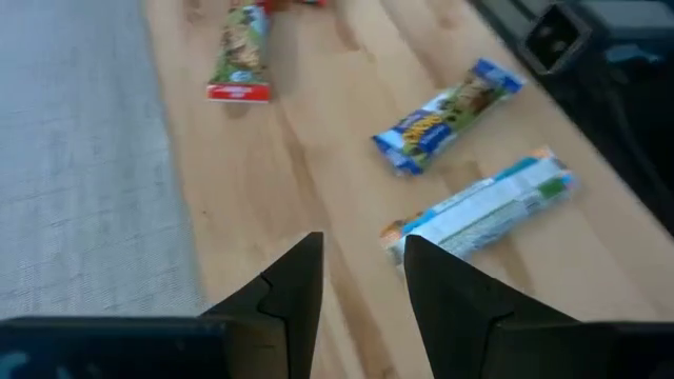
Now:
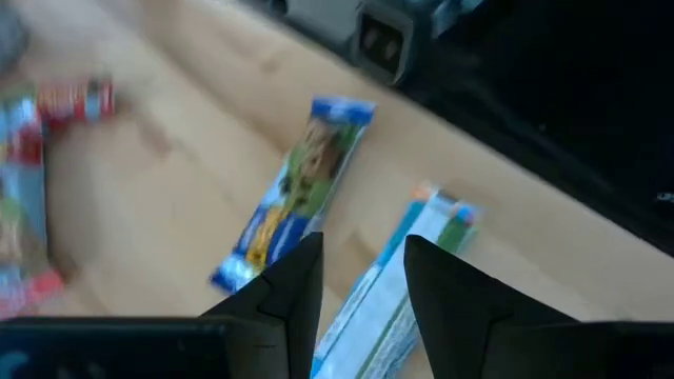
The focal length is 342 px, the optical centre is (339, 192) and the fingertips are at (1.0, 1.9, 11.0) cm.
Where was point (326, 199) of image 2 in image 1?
[466, 128]
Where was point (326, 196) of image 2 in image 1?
[467, 125]
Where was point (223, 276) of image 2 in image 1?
[381, 140]
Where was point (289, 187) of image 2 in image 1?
[446, 106]
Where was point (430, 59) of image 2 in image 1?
[585, 67]
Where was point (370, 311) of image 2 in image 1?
[477, 202]
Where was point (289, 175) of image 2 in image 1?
[448, 99]
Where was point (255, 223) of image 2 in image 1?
[414, 118]
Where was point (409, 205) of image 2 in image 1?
[523, 157]
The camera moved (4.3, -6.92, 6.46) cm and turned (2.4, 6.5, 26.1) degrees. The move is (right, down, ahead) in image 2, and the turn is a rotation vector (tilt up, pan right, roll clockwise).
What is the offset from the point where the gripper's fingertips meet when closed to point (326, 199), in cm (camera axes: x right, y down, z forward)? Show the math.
Match in image 1: (466, 128)
Lens distortion: small
With the camera's turn undone = (466, 128) rotated by (-2.4, -6.5, -26.1) degrees = (388, 105)
Parallax in y = 105 - 199 = -94 px
Pixels from centre = 105 - 192 = -87 px
Depth = (focal length * move down - pixels from centre * move ahead) / parallax = (342 * (-6.92) - (-87) * 6.46) / (-94) = (-2366.64 - (-562.02)) / (-94) = -1804.62 / (-94) = 19.2 cm
Right of the camera = (x - centre x) * depth / focal length = (326 - 339) * 19.2 / 342 = -0.7 cm
Down from the camera = (y - centre y) * depth / focal length = (199 - 192) * 19.2 / 342 = 0.4 cm
Offset = (right, down, depth) - fingertips = (-0.7, 0.4, 19.2) - (1.0, 1.9, 11.0) = (-1.7, -1.5, 8.2) cm
Between the fingers? no
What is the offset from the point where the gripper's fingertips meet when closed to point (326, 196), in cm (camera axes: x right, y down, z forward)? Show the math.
Match in image 1: (467, 125)
Lens distortion: small
With the camera's turn undone = (467, 125) rotated by (-2.4, -6.5, -26.1) degrees = (387, 102)
Parallax in y = 102 - 196 = -94 px
Pixels from centre = 102 - 192 = -90 px
Depth = (focal length * move down - pixels from centre * move ahead) / parallax = (342 * (-6.92) - (-90) * 6.46) / (-94) = (-2366.64 - (-581.4)) / (-94) = -1785.24 / (-94) = 19.0 cm
Right of the camera = (x - centre x) * depth / focal length = (326 - 339) * 19.0 / 342 = -0.7 cm
Down from the camera = (y - centre y) * depth / focal length = (196 - 192) * 19.0 / 342 = 0.2 cm
Offset = (right, down, depth) - fingertips = (-0.7, 0.2, 19.0) - (1.0, 1.9, 11.0) = (-1.7, -1.7, 8.0) cm
Between the fingers? no
